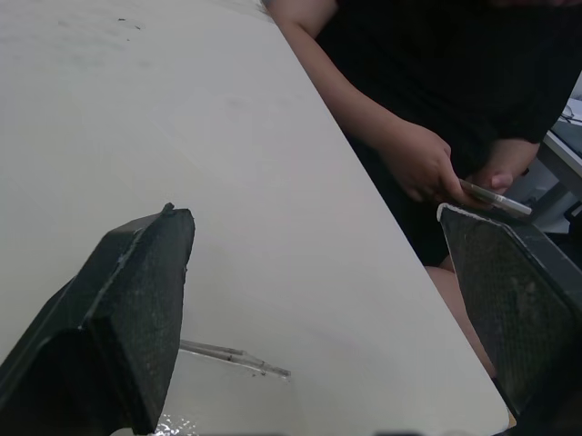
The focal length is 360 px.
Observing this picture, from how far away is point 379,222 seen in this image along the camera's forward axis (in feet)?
0.675

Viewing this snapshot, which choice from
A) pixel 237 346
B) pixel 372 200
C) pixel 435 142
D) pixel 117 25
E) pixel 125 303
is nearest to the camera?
pixel 125 303

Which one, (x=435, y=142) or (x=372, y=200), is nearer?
(x=372, y=200)

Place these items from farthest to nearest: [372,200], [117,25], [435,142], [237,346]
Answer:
[435,142]
[117,25]
[372,200]
[237,346]

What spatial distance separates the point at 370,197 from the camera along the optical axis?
0.224m

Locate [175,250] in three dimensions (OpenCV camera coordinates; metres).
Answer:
(-0.028, 0.008, 0.086)

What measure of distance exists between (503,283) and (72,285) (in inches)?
3.17

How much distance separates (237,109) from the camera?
0.792 ft

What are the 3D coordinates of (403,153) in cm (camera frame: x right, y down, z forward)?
(16.8, -9.4, 52.6)

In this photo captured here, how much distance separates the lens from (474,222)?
0.272 ft

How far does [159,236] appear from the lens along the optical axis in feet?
0.246

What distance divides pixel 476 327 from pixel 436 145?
486mm

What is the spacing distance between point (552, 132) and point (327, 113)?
662 millimetres

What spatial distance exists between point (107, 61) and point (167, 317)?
0.699 feet

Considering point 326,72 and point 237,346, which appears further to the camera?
point 326,72

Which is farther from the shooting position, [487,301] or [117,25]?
[117,25]

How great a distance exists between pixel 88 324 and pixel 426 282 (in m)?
0.160

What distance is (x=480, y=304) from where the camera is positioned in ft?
0.261

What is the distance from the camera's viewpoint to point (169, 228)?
8.3cm

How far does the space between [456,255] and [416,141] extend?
1.526ft

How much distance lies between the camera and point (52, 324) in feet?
0.181

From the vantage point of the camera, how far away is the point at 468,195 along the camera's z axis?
51.4 centimetres

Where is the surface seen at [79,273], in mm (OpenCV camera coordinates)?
(-37, 10, 61)
